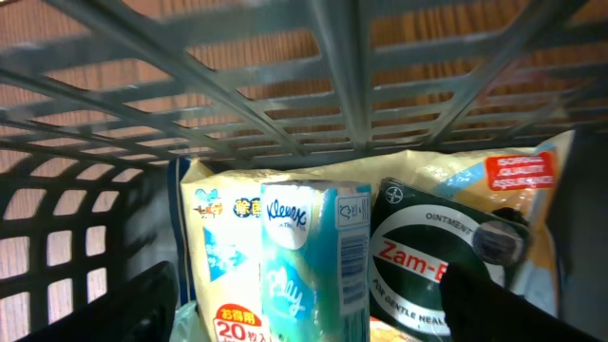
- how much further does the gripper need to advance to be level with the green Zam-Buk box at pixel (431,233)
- 3.8 cm more.
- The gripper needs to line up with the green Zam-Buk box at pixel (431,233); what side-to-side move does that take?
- From here, 5.6 cm to the right.
